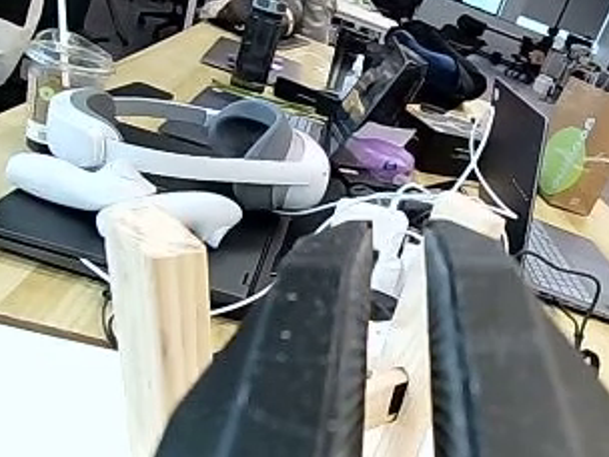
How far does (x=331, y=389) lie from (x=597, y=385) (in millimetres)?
27

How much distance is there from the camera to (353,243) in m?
0.083

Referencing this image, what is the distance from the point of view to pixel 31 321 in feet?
1.677

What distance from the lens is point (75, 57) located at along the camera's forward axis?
767mm

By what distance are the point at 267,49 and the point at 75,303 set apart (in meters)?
0.894

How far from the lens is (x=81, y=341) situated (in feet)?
1.680

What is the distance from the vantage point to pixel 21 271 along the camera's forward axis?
565 mm

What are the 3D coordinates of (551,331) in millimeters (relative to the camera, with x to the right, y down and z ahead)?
(27, 11, 64)

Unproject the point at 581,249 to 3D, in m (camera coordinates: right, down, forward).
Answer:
(0.506, 0.038, 1.045)

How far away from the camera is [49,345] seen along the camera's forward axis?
484 mm

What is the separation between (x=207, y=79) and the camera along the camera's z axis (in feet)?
4.459

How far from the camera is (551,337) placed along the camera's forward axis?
0.063 meters

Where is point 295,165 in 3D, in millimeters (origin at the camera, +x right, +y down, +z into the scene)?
(-9, -72, 693)

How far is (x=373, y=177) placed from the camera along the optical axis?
3.391 ft

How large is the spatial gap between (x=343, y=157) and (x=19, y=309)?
0.606m

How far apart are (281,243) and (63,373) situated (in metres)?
0.272

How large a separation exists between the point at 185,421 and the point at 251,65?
4.309ft

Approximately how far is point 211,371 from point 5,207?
598 millimetres
